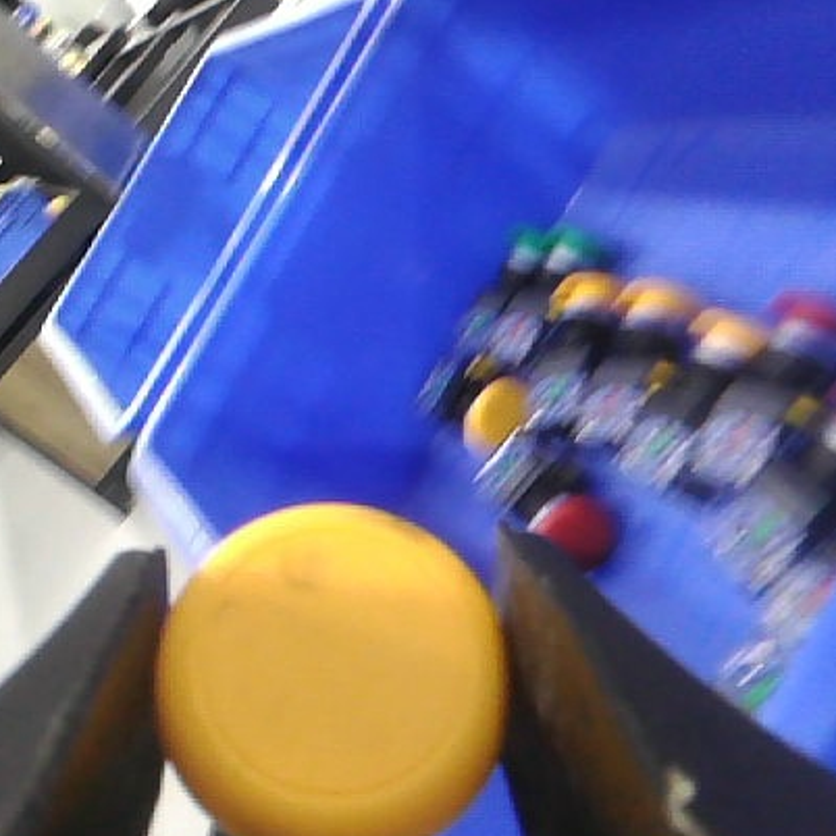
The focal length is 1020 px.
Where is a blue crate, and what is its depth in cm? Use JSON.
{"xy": [136, 304], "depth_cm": 95.2}
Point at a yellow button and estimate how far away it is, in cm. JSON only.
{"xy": [333, 674], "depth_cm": 10.1}
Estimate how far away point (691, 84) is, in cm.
51.1
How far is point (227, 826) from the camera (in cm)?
9.9
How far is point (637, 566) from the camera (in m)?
0.418
